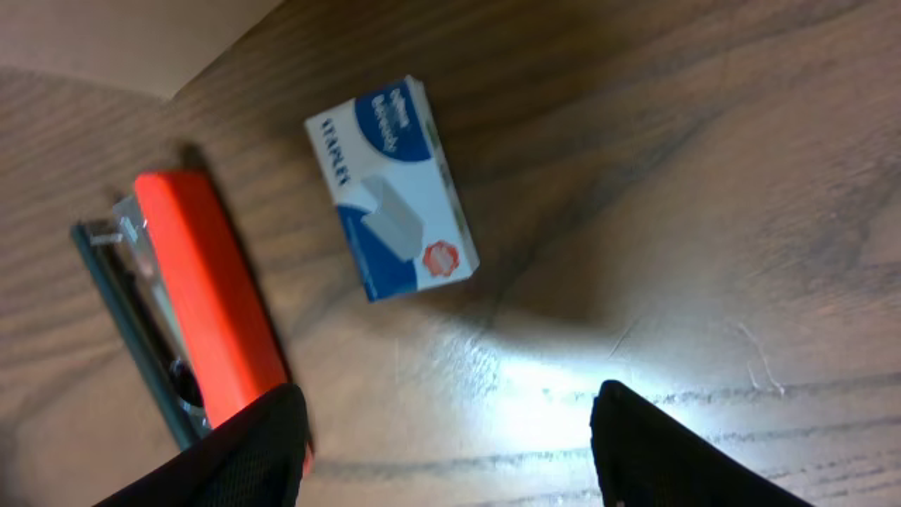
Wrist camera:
(1) What's the minimum gripper opening that fits around the box near x=376, y=145 (mm)?
Solution: 30
(2) Need the box near x=376, y=145's length. [mm]
Solution: 50
(3) What's the depth of the box near x=376, y=145 in this frame (mm)?
Solution: 113
